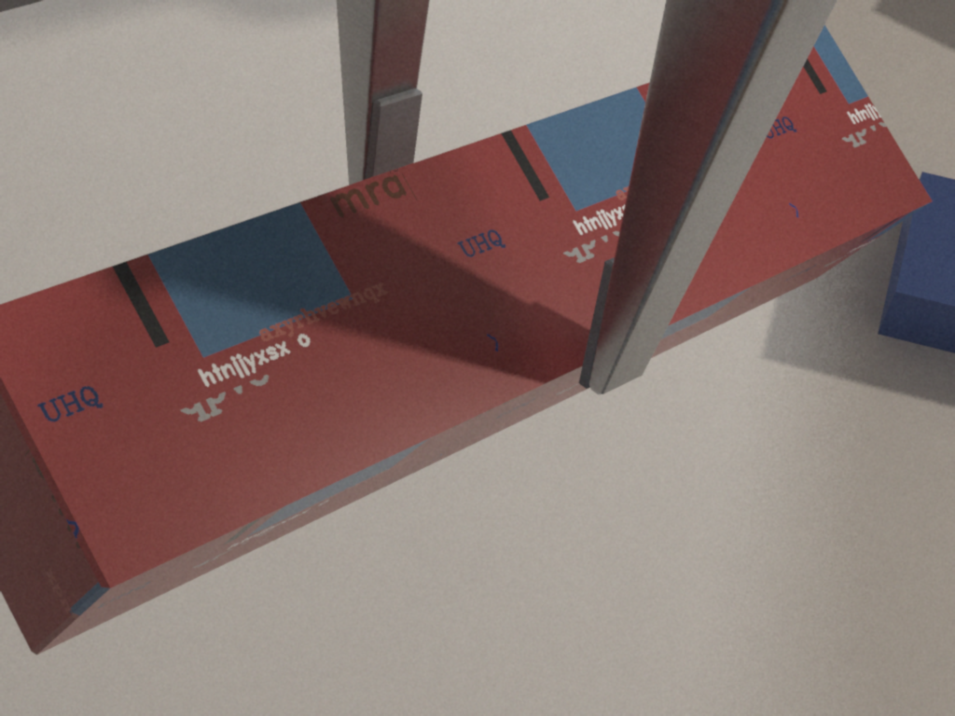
The real-world distance between point 380,690 and the box located at 371,337 is approximately 27.7 centimeters.
From where the picture was taken, point 431,314 is about 28.5 centimeters away.
Relative to the camera, the box located at 371,337 sits at a depth of 27.8 centimeters.
The distance between the lens and point 558,412 is 57.4 centimeters.
The depth at point 917,263 is 56.1 centimeters.
